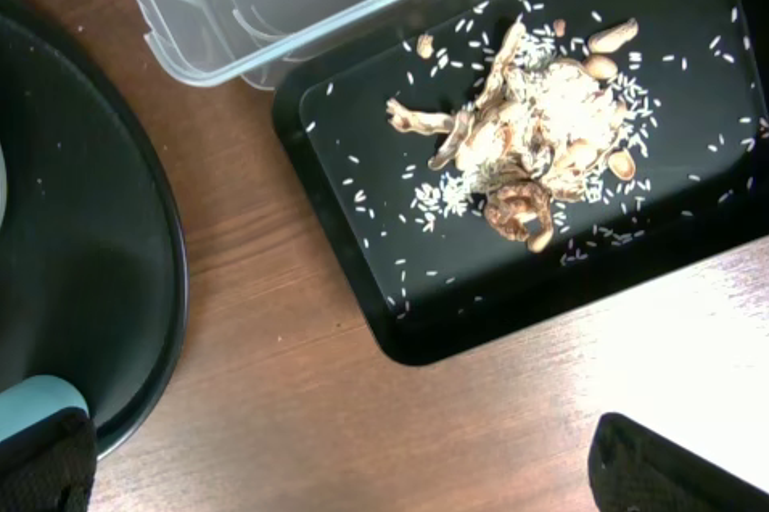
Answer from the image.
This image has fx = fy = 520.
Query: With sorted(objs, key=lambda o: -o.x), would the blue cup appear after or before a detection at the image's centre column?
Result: after
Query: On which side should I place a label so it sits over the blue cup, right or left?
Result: left
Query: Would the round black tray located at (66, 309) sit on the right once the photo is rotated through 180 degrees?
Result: yes
